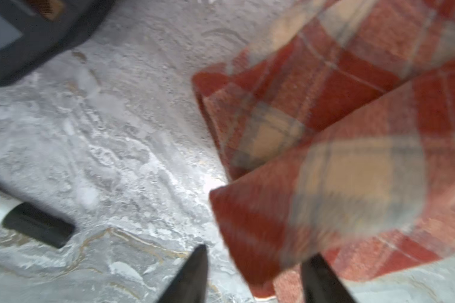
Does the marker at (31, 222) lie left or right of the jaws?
left
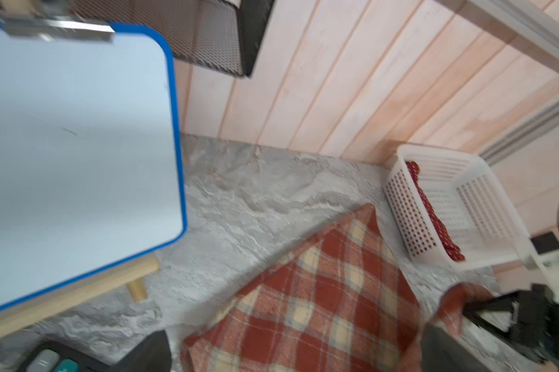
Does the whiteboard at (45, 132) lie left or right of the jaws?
left
